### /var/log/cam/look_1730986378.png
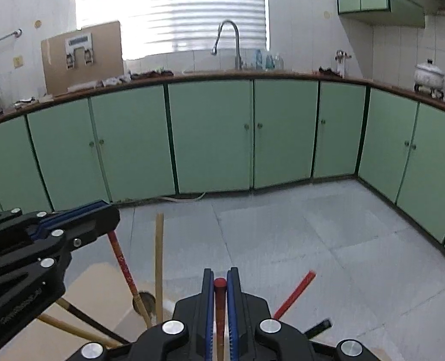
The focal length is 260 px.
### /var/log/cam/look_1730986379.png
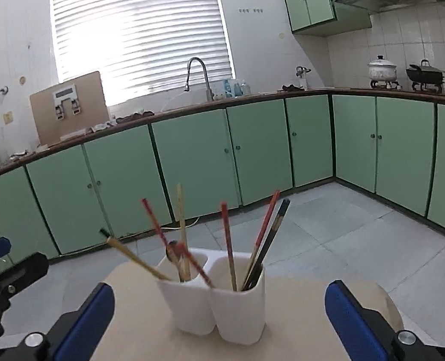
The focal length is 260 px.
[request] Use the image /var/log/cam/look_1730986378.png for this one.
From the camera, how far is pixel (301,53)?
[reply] Roughly 1.97 meters.
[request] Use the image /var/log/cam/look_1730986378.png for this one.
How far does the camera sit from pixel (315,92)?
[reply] It's roughly 1.56 meters from the lens.
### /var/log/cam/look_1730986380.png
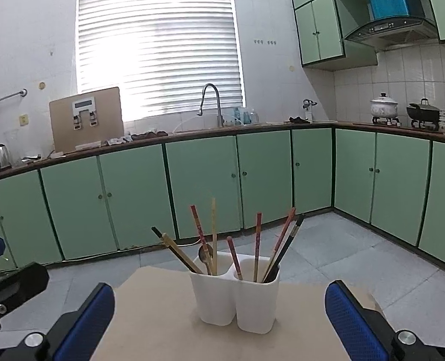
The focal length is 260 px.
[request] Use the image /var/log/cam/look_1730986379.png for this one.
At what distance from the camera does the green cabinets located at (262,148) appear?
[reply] 1.82 meters, roughly.
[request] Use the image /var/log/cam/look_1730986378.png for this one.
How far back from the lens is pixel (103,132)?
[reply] Estimated at 1.39 meters.
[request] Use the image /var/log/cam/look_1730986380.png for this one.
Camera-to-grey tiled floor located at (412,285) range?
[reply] The camera is 1.08 meters from the grey tiled floor located at (412,285).
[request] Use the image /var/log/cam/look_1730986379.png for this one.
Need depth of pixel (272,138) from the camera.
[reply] It's 1.84 meters away.
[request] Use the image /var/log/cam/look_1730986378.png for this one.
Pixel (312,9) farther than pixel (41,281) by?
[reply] 1.72 meters.
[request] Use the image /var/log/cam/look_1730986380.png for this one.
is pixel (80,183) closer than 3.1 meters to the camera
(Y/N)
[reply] Y.
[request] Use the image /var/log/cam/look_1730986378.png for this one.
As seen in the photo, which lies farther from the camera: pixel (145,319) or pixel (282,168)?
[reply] Looks like pixel (282,168).
